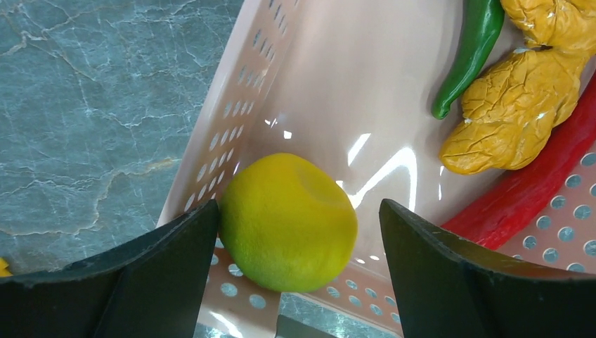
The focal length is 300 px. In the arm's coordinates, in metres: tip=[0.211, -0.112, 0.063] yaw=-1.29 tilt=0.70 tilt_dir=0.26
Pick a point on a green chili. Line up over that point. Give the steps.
Green chili: pixel (458, 82)
Where the gripper would land: (298, 207)
Error right in the picture ≈ 0.094 m
Error up in the picture ≈ 0.062 m
Picture right, in the arm's axes = (cos(yaw), sin(yaw)) = (cos(-1.29), sin(-1.29)) = (0.277, -0.961)
Picture up, in the arm's axes = (-sin(yaw), cos(yaw)) = (0.961, 0.277)
Move = error right × picture right + error up × picture up = 0.094 × (0.277, -0.961) + 0.062 × (0.961, 0.277) = (0.086, -0.073) m
New position = tip + move = (0.211, -0.112) + (0.086, -0.073) = (0.297, -0.185) m
Length of the move = √(0.086² + (-0.073)²) = 0.113 m
Lined up before moving (within 0.02 m)? 0.113 ≥ 0.02, so no
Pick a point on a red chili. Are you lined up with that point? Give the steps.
Red chili: pixel (500, 214)
Where the gripper would land: (298, 207)
Error right in the picture ≈ 0.123 m
Error up in the picture ≈ -0.015 m
Picture right, in the arm's axes = (cos(yaw), sin(yaw)) = (cos(-1.29), sin(-1.29)) = (0.277, -0.961)
Picture up, in the arm's axes = (-sin(yaw), cos(yaw)) = (0.961, 0.277)
Move = error right × picture right + error up × picture up = 0.123 × (0.277, -0.961) + (-0.015) × (0.961, 0.277) = (0.020, -0.122) m
New position = tip + move = (0.211, -0.112) + (0.020, -0.122) = (0.231, -0.234) m
Length of the move = √(0.020² + (-0.122)²) = 0.124 m
Lined up (within 0.02 m)? 0.124 ≥ 0.02, so no
